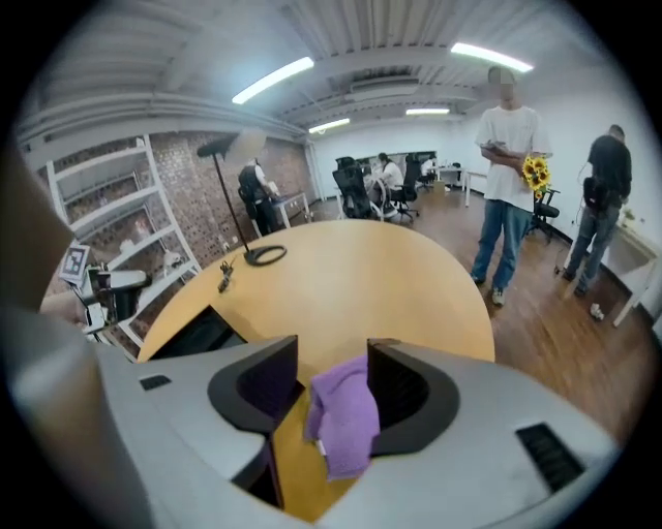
- Please tell me the depth of the spot at pixel <337, 128> as seen from the camera.
a. 113.3 cm
b. 260.2 cm
c. 171.7 cm
d. 394.3 cm
- d. 394.3 cm
- Can you estimate how far the spot at pixel <398, 209> is from the spot at pixel <259, 199>?
a. 478.5 cm
b. 233.7 cm
c. 979.7 cm
d. 2006.0 cm
- b. 233.7 cm
- From the camera's point of view, which is nearer: the spot at pixel <352, 248> or the spot at pixel <398, 209>?
a. the spot at pixel <398, 209>
b. the spot at pixel <352, 248>
- b. the spot at pixel <352, 248>
- Along the viewing direction, how far away is the spot at pixel <450, 328>?
a. 6.1 cm
b. 18.7 cm
c. 10.7 cm
d. 3.5 cm
- b. 18.7 cm
- I want the one farther from the camera, the spot at pixel <426, 294> or the spot at pixel <332, 396>.
a. the spot at pixel <426, 294>
b. the spot at pixel <332, 396>
- a. the spot at pixel <426, 294>
